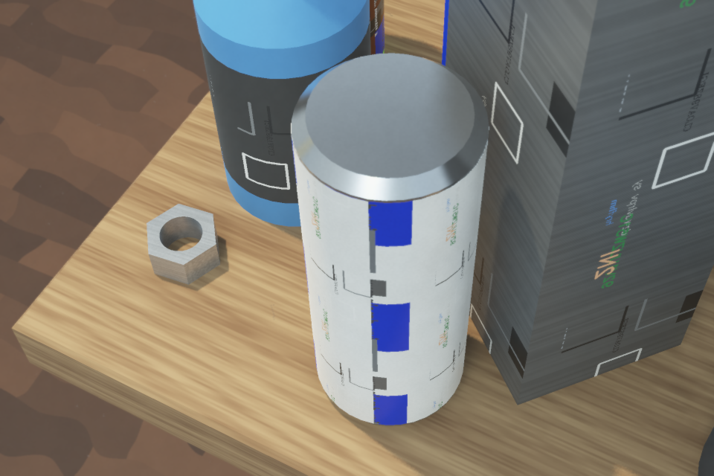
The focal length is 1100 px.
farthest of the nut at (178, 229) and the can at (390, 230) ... the nut
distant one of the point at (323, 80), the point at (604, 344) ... the point at (604, 344)
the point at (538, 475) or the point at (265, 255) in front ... the point at (538, 475)
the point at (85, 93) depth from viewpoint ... 58in
